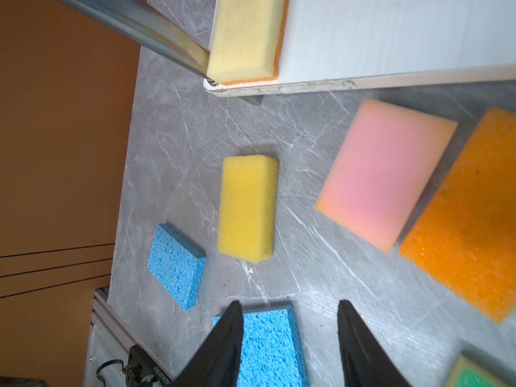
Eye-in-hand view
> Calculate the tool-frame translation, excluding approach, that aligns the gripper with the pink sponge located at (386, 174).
Right by 76 millimeters and up by 20 millimeters
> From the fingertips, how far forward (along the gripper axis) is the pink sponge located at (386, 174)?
91 millimeters
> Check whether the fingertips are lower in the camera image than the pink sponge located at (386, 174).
Yes
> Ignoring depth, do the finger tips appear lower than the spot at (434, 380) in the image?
No
